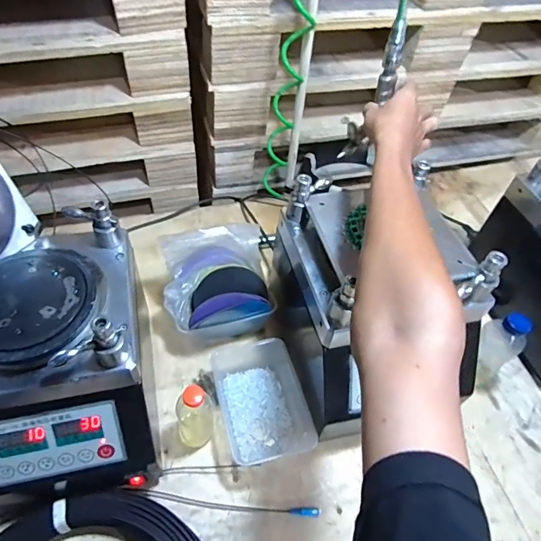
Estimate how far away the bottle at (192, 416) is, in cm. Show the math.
Edges: (192, 383), (197, 449)
Real size ≈ 9.3 cm
Size in pixels = √((197 - 192)² + (449 - 383)²) = 66 px
Focal length ≈ 410 px
Depth = focal length · real size / size in pixels = 410 · 9.3 / 66 = 57.8 cm
